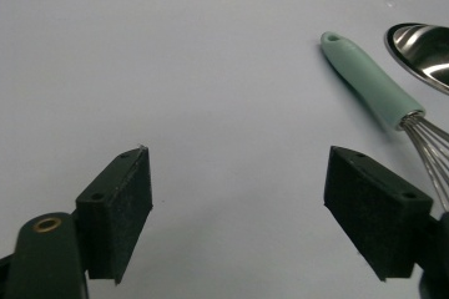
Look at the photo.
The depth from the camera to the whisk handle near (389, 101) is 19.0 cm.
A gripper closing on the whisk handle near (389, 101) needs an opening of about 2.4 cm.
